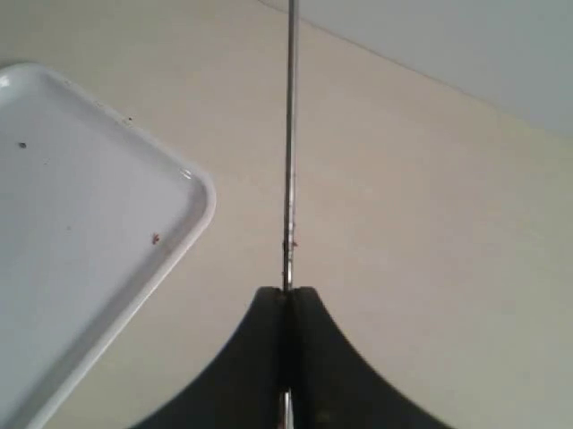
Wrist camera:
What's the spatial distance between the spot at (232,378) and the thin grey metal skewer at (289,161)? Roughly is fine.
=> I'd say 25 cm.
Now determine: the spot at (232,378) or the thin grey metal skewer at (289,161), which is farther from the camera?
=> The thin grey metal skewer at (289,161) is further.
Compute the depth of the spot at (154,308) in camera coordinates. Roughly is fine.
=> Around 27 cm.
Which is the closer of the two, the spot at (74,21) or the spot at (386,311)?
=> It's the spot at (386,311).
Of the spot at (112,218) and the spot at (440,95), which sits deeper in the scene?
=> The spot at (440,95) sits farther back.
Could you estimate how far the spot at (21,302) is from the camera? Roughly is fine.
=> Around 26 cm.
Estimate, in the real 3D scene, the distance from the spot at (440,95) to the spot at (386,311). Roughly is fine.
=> ~18 cm
